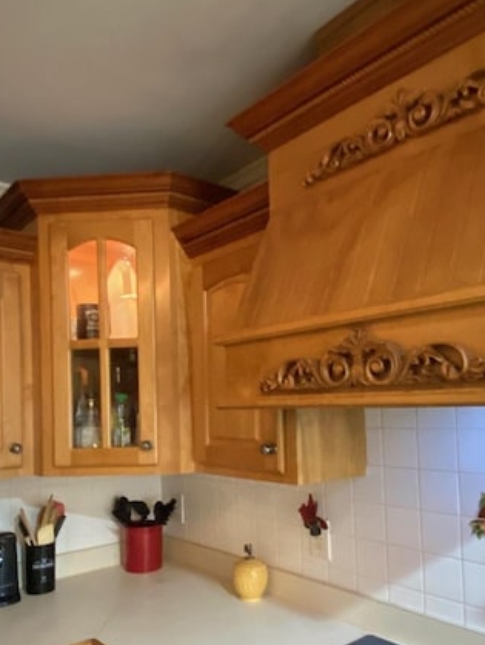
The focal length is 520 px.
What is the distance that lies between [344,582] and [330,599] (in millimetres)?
68

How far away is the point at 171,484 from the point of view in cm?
210

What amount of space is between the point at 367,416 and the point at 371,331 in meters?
0.59

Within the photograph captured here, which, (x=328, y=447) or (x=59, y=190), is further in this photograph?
(x=59, y=190)

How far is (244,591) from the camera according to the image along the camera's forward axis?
1558mm

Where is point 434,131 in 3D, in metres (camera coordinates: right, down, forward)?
(0.34, -0.32, 0.99)

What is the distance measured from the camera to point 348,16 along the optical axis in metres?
1.26

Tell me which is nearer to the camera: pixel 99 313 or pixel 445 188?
pixel 445 188

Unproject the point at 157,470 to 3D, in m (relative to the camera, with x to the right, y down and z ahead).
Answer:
(-0.26, 0.47, 1.56)

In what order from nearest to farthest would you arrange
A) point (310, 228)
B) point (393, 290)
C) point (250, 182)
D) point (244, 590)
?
point (393, 290), point (310, 228), point (244, 590), point (250, 182)

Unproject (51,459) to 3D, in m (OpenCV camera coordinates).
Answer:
(-0.60, 0.44, 1.59)

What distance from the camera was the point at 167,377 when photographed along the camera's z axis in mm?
1613

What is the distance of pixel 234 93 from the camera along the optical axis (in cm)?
154

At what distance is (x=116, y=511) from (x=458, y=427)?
4.46 feet

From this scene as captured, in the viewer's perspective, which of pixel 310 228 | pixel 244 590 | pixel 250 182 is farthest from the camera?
pixel 250 182

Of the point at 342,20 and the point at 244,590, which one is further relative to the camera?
the point at 244,590

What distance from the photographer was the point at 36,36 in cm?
127

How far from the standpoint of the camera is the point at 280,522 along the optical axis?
64.0 inches

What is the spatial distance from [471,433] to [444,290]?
1.81 ft

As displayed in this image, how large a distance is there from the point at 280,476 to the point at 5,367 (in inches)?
36.4

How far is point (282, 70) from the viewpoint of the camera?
144cm

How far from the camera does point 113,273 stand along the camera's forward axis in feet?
5.52

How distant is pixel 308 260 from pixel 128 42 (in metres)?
0.68
